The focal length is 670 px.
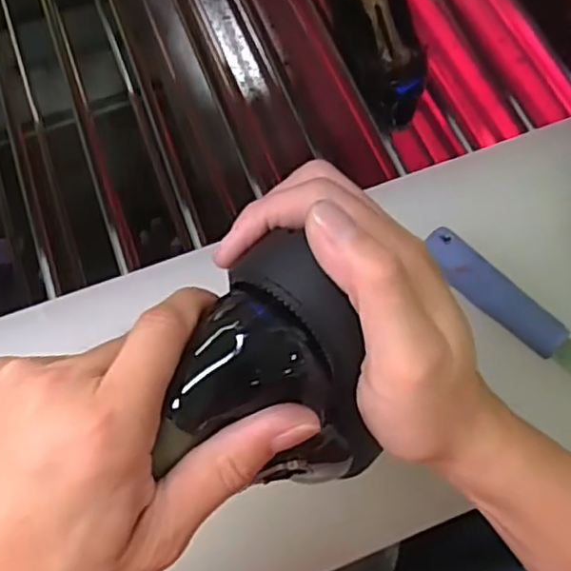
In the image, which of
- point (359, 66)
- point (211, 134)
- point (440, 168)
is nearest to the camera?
point (440, 168)

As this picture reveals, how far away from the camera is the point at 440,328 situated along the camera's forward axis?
25.7cm

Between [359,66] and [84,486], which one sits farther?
[359,66]

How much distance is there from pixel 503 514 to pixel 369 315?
4.96 inches

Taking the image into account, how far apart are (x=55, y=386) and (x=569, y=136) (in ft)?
1.465

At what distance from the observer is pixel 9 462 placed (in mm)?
220

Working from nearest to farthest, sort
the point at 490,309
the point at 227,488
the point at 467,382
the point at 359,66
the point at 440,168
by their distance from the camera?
the point at 227,488
the point at 467,382
the point at 490,309
the point at 440,168
the point at 359,66

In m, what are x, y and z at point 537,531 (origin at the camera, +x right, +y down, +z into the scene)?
(0.112, 0.109, 0.300)

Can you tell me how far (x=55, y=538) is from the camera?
215 mm

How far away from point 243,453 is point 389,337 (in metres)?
0.068

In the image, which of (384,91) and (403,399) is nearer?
(403,399)

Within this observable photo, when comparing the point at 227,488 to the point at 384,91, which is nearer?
the point at 227,488

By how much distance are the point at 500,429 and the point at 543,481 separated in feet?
0.103

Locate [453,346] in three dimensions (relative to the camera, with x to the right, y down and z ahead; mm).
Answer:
(65, 24, 259)

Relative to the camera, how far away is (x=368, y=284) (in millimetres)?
241

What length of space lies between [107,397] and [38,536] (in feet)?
0.151

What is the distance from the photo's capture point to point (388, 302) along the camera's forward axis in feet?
0.794

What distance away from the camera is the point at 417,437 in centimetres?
26.4

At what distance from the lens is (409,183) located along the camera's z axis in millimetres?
559

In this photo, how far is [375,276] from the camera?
24.0cm

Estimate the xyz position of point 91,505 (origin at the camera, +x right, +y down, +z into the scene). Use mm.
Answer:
(-62, 70, 217)

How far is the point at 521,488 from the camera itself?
289 millimetres

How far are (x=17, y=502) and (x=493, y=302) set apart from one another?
344mm
